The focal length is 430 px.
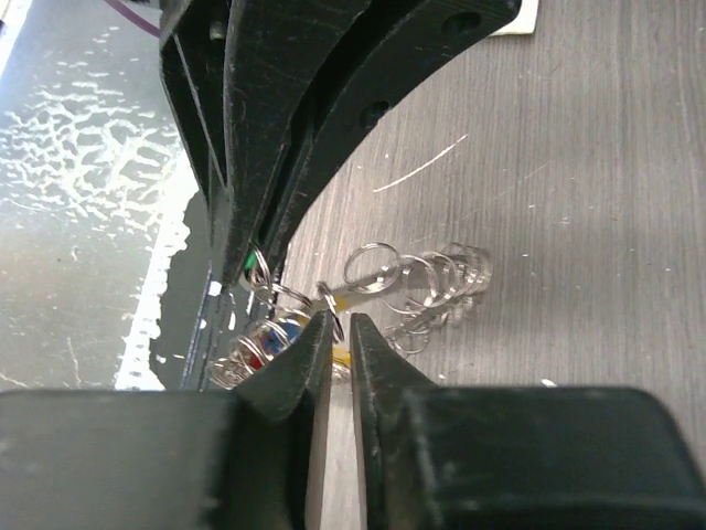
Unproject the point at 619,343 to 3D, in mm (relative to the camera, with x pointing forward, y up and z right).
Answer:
(249, -43, 158)

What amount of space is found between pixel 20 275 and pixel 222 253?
0.404m

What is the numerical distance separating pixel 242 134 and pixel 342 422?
0.748 feet

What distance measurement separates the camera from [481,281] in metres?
0.285

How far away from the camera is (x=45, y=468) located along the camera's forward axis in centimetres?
3.1

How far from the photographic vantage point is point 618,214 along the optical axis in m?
0.270

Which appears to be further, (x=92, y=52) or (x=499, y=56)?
(x=92, y=52)

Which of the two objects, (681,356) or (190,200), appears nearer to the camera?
(681,356)

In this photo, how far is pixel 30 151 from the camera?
48.5 centimetres

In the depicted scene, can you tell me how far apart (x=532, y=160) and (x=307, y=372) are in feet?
0.864

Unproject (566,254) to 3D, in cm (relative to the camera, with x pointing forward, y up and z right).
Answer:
(27.3, 1.0, 13.9)

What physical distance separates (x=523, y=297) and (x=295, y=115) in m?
0.213

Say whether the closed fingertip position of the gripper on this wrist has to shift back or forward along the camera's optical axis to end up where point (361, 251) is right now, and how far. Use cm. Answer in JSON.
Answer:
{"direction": "forward", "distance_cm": 17.0}

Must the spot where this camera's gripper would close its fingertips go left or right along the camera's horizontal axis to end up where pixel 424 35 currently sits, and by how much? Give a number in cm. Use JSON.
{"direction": "right", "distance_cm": 1.8}

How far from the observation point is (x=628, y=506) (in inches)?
1.16

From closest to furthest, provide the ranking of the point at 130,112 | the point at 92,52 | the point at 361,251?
the point at 361,251 < the point at 130,112 < the point at 92,52

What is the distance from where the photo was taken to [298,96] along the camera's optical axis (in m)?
0.098

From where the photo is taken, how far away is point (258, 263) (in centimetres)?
14.6

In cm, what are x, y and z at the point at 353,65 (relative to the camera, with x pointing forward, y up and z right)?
(9.5, 4.5, 0.1)

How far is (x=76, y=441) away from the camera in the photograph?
32 mm

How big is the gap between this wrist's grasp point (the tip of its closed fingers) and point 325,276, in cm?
17.5

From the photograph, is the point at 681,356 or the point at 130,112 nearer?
the point at 681,356

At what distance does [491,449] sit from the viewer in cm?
3.5

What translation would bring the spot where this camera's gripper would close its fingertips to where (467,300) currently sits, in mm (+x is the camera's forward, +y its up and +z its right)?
(135, -2, 81)

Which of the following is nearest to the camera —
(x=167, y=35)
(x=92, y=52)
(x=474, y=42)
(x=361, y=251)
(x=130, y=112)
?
(x=474, y=42)

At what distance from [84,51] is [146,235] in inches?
11.35

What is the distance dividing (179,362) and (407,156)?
0.239 metres
